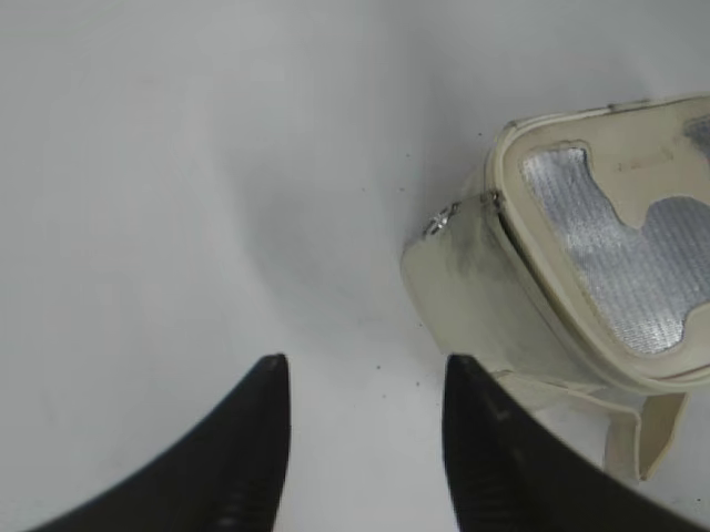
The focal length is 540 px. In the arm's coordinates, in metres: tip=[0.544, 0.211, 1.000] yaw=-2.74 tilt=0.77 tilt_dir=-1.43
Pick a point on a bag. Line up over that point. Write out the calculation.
Bag: at (577, 278)
Going straight down, the gripper lands at: (268, 440)
Offset right in the picture ≈ 0.124 m
Offset up in the picture ≈ 0.069 m
Picture right, in the arm's axes = (cos(yaw), sin(yaw)) = (cos(-2.74), sin(-2.74)) = (-0.920, -0.391)
Picture up, in the arm's axes = (-sin(yaw), cos(yaw)) = (0.391, -0.920)
Move = offset right × picture right + offset up × picture up = 0.124 × (-0.920, -0.391) + 0.069 × (0.391, -0.920) = (-0.087, -0.112) m
New position = tip + move = (0.544, 0.211) + (-0.087, -0.112) = (0.457, 0.099) m
Distance to move = √((-0.087)² + (-0.112)²) = 0.142 m
Lined up before the move (within 0.02 m)? 0.142 ≥ 0.02, so no
